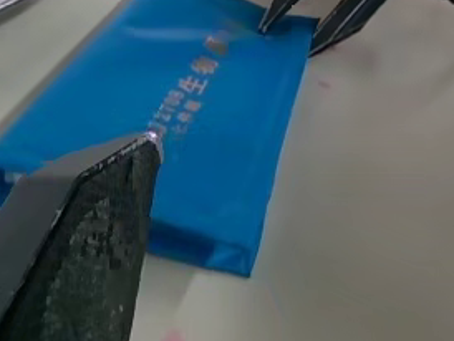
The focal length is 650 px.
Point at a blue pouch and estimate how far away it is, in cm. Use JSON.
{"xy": [179, 67], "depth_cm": 26.7}
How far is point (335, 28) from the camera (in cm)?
32.2
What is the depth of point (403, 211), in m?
0.251
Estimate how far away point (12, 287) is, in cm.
6.0
